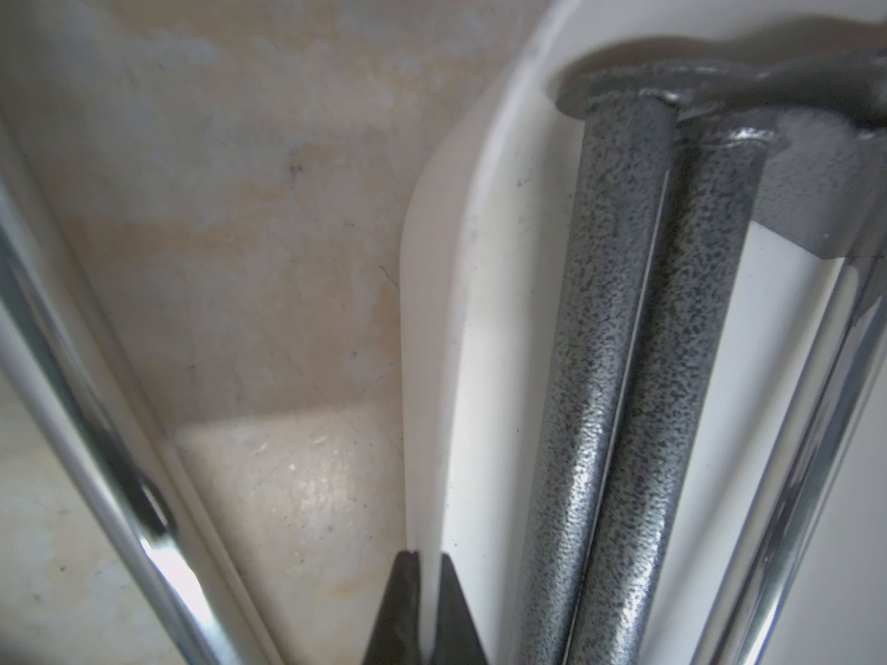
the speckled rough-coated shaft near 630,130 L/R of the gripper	right
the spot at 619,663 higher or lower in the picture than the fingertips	lower
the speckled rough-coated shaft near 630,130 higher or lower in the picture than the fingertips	higher
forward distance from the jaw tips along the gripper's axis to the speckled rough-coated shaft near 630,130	3.3 centimetres
